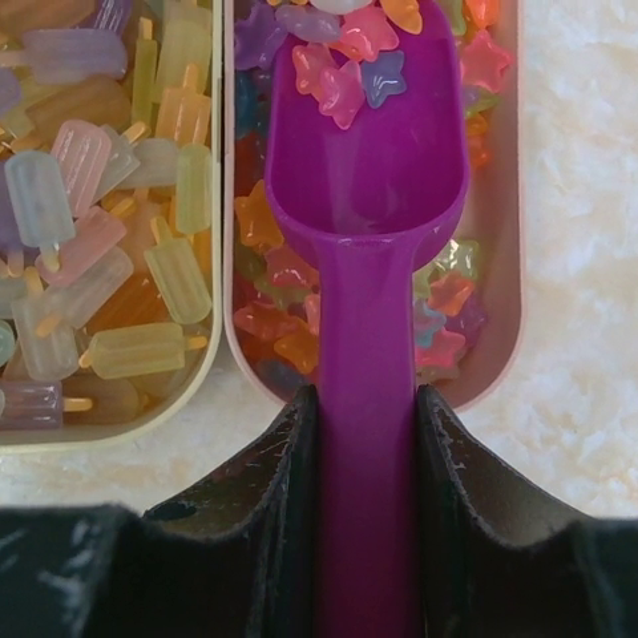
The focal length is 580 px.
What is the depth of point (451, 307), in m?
0.21
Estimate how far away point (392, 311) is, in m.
0.14
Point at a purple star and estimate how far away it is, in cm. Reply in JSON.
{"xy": [261, 33], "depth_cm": 17.8}
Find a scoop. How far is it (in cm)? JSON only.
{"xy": [366, 182], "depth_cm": 17.0}
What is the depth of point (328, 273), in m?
0.14
